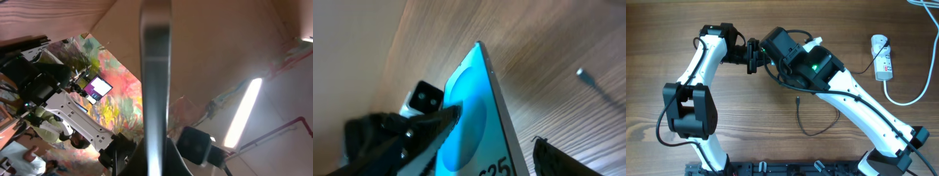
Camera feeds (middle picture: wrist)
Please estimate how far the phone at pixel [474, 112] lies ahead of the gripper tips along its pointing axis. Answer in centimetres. about 2.1 centimeters
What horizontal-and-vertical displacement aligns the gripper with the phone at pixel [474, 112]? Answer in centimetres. 0.5 centimeters right, 0.9 centimeters up
